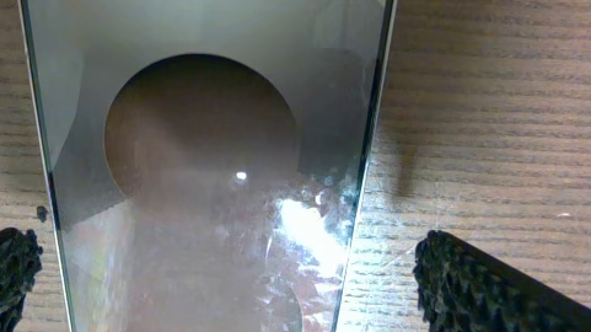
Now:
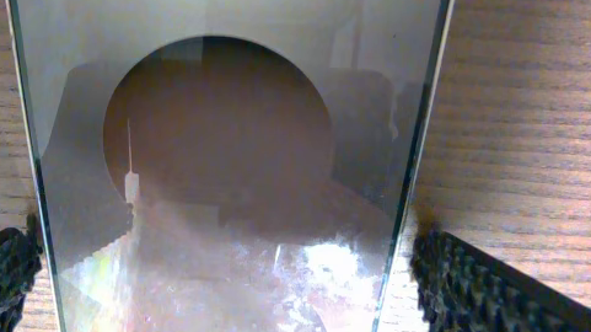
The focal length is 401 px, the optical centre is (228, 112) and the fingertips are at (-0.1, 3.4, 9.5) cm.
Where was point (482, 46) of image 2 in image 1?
[425, 58]
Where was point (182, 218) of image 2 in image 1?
[173, 206]
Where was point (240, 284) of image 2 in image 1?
[223, 262]
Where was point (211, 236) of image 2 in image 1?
[198, 221]
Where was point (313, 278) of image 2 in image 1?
[286, 256]
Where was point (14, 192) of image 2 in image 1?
[26, 186]
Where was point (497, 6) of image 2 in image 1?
[435, 25]
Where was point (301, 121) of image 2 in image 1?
[272, 123]
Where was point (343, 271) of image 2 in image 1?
[310, 249]
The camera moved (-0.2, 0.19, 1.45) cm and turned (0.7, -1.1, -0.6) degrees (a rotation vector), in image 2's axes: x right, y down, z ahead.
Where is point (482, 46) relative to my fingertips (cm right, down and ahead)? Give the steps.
In image 1: (425, 58)
Lens distortion: small
With the camera's turn undone = (425, 58) rotated by (-0.7, 1.1, 0.6) degrees = (435, 65)
Shift in x = 435 - 482 = -47 px
Pixels from centre = 435 - 228 = 207 px
Depth = (focal length * move right - pixels from centre * move ahead) / shift = (401 * (-0.2) - 207 * 1.45) / (-47) = (-80.2 - 300.15) / (-47) = -380.35 / (-47) = 8.1 cm
Right of the camera = (x - centre x) * depth / focal length = (482 - 228) * 8.1 / 401 = 5.1 cm
Down from the camera = (y - centre y) * depth / focal length = (46 - 112) * 8.1 / 401 = -1.3 cm
From the fingertips = (right, down, depth) - fingertips = (5.1, -1.3, 8.1) - (-0.1, 3.4, 9.5) = (5.2, -4.7, -1.4) cm
Would closing now pinch that exact spot? no
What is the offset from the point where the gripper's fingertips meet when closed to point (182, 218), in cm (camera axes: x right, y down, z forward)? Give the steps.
In image 1: (173, 206)
Lens distortion: small
With the camera's turn undone = (173, 206) rotated by (-0.7, 1.1, 0.6) degrees = (180, 210)
Shift in y = 210 - 218 = -8 px, too small to triangulate
Depth by eye ≈ 8.8 cm
Right of the camera = (x - centre x) * depth / focal length = (182 - 228) * 8.8 / 401 = -1.0 cm
Down from the camera = (y - centre y) * depth / focal length = (218 - 112) * 8.8 / 401 = 2.3 cm
From the fingertips = (right, down, depth) - fingertips = (-1.0, 2.3, 8.8) - (-0.1, 3.4, 9.5) = (-0.9, -1.1, -0.7) cm
Would closing now pinch that exact spot? maybe
